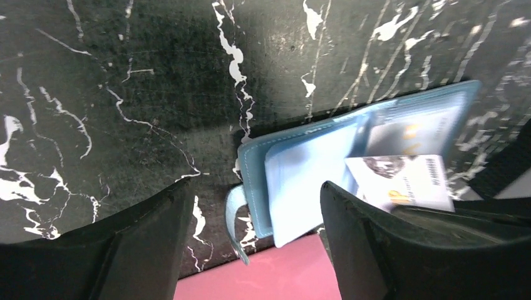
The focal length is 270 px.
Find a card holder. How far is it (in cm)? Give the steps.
Location: (336, 139)
Edges: (225, 213), (480, 84)
Apparent size = sqrt((480 - 225)^2 + (213 - 84)^2) = 286 px
Real size ≈ 18.6 cm
Depth = focal length * real size / apparent size = 270 * 18.6 / 286 = 17.6 cm
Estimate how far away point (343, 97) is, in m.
0.154
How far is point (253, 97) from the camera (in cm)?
13.9
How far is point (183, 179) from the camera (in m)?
0.144
